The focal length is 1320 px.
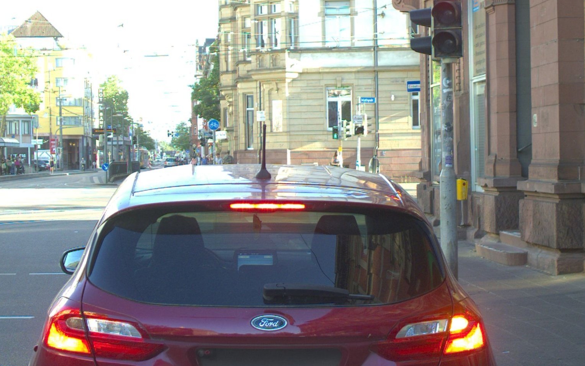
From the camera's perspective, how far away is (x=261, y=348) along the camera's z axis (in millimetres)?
4130

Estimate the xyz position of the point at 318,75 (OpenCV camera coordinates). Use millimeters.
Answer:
(1219, -5076, 62749)

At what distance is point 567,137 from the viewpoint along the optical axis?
48.3 feet

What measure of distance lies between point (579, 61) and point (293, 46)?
4810 centimetres

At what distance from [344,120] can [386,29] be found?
473 centimetres

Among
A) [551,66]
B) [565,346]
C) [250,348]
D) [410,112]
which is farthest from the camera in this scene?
[410,112]

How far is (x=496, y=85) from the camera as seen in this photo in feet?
64.6

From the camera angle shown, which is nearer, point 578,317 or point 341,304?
point 341,304

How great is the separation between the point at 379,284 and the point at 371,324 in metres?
0.16

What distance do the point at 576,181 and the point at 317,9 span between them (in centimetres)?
4887

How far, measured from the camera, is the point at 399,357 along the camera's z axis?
422 cm

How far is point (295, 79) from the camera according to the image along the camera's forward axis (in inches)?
2459

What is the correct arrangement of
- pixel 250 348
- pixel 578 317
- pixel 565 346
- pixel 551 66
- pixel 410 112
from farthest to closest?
1. pixel 410 112
2. pixel 551 66
3. pixel 578 317
4. pixel 565 346
5. pixel 250 348

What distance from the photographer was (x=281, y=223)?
4442mm

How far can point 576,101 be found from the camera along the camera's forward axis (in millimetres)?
14573

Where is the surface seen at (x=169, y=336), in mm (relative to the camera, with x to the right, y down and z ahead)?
(-390, 483, 4166)

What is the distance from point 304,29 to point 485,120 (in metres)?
43.4

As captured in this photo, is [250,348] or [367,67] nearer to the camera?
[250,348]

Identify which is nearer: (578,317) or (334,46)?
(578,317)

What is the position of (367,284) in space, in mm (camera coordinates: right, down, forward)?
(251, 339, 4419)

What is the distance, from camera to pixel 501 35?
58.4ft

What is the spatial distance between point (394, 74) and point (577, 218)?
4836 centimetres

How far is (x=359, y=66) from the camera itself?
6260 cm
